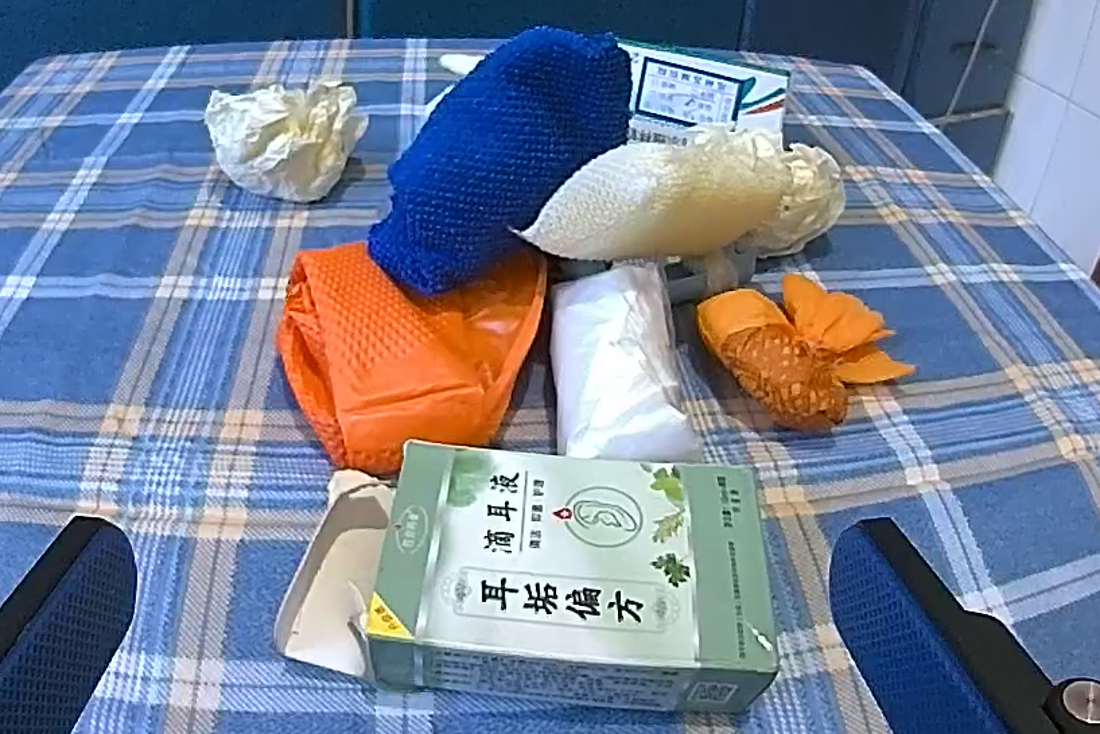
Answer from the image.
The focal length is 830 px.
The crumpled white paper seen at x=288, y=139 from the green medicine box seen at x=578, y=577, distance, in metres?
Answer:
0.209
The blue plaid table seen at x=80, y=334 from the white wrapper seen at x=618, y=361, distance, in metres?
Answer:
0.179
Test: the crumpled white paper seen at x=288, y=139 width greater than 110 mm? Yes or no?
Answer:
no
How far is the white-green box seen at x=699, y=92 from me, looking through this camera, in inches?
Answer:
14.2
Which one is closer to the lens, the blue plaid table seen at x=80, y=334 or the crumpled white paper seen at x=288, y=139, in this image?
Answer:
blue plaid table
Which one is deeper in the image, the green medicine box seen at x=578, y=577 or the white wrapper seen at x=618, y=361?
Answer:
white wrapper
